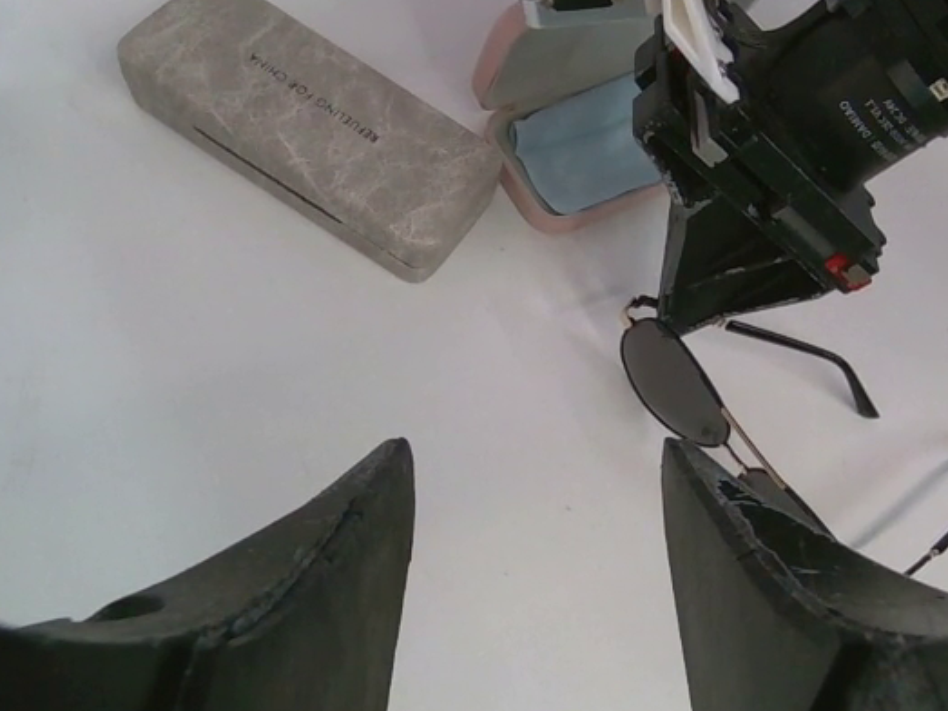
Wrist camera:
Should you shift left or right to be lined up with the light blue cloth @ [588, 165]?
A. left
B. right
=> B
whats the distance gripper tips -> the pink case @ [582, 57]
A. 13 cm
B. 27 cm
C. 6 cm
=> B
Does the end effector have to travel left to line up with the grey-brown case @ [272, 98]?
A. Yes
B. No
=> A
